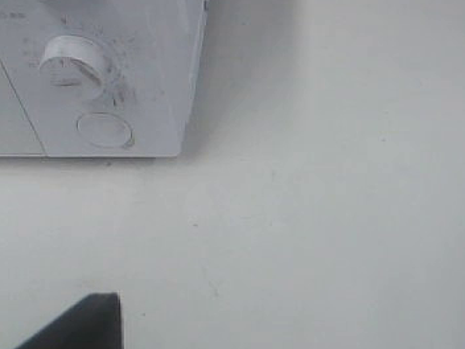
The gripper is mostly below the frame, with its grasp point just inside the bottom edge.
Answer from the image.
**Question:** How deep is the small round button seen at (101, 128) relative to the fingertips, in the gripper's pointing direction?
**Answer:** about 318 mm

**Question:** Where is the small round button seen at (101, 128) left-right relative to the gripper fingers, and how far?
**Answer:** left: 134 mm

